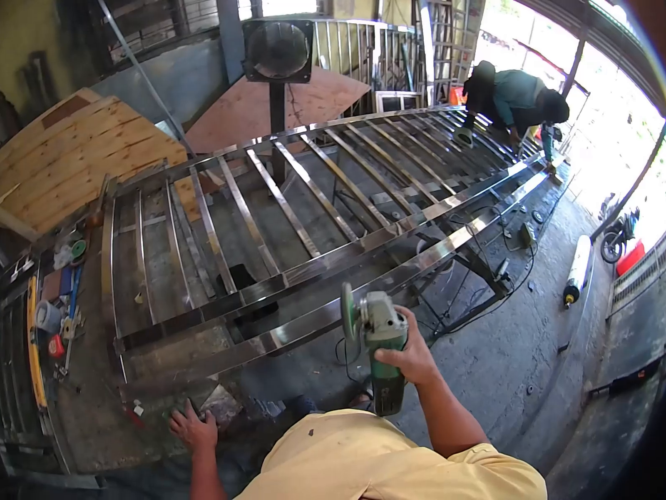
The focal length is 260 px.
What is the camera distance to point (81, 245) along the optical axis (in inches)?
25.14

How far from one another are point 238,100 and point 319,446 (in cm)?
191.2

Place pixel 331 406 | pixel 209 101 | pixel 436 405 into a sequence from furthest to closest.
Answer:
1. pixel 209 101
2. pixel 331 406
3. pixel 436 405

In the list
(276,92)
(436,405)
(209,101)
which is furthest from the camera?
(209,101)

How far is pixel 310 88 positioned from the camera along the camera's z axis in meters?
1.778

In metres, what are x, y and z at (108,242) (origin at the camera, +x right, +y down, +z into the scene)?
(-0.736, -0.017, 0.605)

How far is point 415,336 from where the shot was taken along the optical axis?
1.356 ft

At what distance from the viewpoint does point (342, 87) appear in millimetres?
1868

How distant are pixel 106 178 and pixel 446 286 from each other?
6.593 feet

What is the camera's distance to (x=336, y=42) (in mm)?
1558

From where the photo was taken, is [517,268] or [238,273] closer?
[517,268]

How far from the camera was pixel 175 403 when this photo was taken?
47.7 centimetres

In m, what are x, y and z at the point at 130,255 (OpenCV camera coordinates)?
(-0.698, 0.025, 0.687)

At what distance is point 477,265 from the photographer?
3.102 ft

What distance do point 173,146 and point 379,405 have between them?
5.990ft

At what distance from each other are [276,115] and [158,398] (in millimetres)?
1513

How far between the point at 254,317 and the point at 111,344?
709 millimetres

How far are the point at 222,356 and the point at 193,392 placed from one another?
0.505 feet

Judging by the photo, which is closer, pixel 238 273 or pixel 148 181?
pixel 148 181

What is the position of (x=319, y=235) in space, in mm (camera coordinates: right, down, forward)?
(-86, -97, 1662)

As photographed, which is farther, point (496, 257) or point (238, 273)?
point (238, 273)

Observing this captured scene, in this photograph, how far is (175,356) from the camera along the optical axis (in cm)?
55.7

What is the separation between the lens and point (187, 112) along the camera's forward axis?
141.1cm
